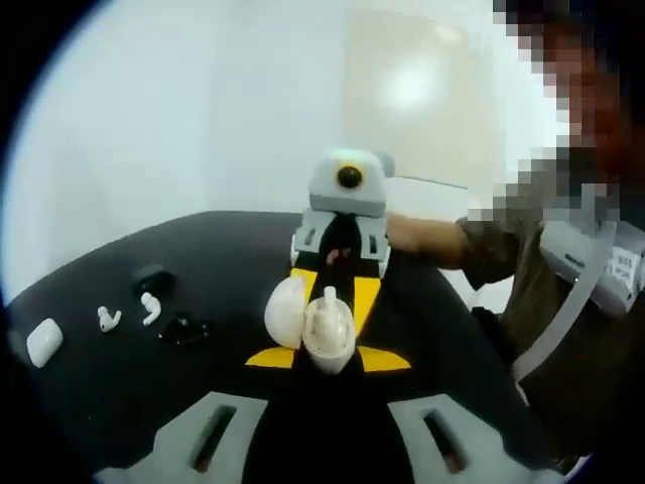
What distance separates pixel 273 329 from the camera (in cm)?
9.7

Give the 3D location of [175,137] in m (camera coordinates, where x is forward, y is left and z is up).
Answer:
(0.471, 0.478, 0.343)

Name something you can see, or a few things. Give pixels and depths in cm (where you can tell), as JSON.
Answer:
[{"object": "closed white case", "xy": [45, 342]}, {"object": "black table", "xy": [121, 342]}, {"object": "open charging case", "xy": [324, 329], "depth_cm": 9.1}, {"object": "black case", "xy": [150, 279], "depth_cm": 18.1}]

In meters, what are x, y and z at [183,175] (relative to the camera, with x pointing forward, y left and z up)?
(0.559, 0.482, 0.238)

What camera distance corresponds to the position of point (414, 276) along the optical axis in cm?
26.1

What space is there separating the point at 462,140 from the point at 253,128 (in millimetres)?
714

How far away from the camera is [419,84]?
1.672 feet

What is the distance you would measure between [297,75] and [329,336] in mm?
760

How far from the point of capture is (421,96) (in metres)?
0.527

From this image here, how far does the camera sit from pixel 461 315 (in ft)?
0.567

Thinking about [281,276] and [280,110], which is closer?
[281,276]

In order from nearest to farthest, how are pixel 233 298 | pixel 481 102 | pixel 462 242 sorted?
pixel 233 298, pixel 462 242, pixel 481 102

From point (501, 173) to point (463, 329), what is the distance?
0.762 meters

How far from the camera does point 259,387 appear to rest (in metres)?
0.070

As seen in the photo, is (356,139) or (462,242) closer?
(462,242)

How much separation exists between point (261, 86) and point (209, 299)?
713 millimetres

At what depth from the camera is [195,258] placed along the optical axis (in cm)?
27.5

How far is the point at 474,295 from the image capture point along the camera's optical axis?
2.280 ft
